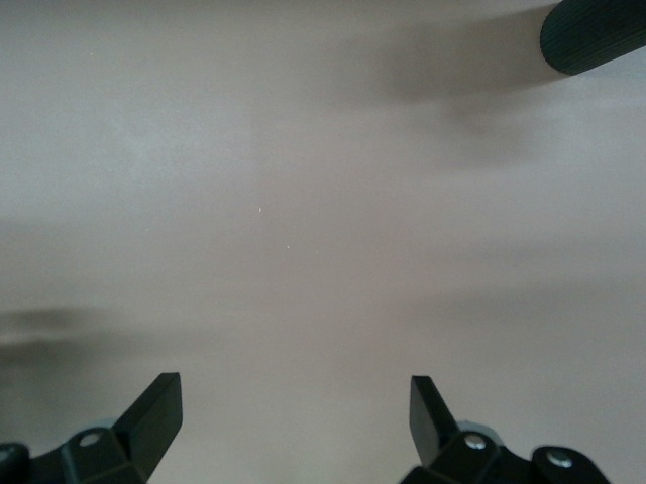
**Question:** Check: pixel (x=368, y=446) nearer than 40cm to camera? (Y/N)
**Answer:** N

**Question:** Pixel (x=385, y=134) and pixel (x=389, y=371): distance?
**Answer:** 35.9cm

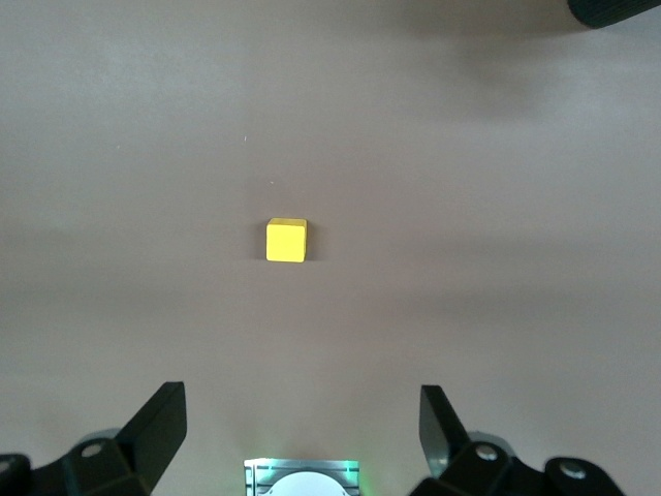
**Question:** Check: pixel (x=632, y=329) nearer than 100cm to camera? (Y/N)
**Answer:** Y

**Question:** Pixel (x=451, y=439) and pixel (x=632, y=329): distance?
**Answer:** 66.7cm

